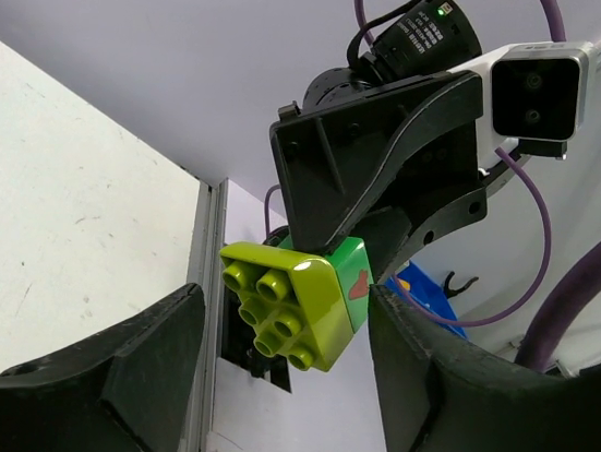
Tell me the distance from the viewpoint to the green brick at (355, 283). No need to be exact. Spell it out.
Sixteen centimetres.
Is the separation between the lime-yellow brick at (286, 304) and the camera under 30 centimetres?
Yes.
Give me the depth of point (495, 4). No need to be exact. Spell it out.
Sixty-eight centimetres.
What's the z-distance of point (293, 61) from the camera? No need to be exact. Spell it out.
Sixty-eight centimetres.
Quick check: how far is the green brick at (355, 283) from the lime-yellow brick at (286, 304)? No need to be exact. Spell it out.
Three centimetres.
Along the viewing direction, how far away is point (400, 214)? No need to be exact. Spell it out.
Twenty-two centimetres.
